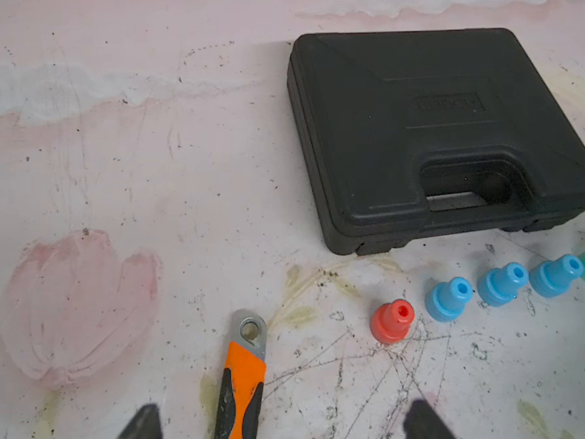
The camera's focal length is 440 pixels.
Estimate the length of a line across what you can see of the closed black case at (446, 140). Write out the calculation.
Real size ≈ 18.6 cm
Edges: (431, 30), (460, 232)
Size in pixels = sqrt((460 - 431)^2 + (232 - 30)^2) = 204 px
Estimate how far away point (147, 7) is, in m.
0.486
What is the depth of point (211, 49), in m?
0.466
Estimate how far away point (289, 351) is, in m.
0.321
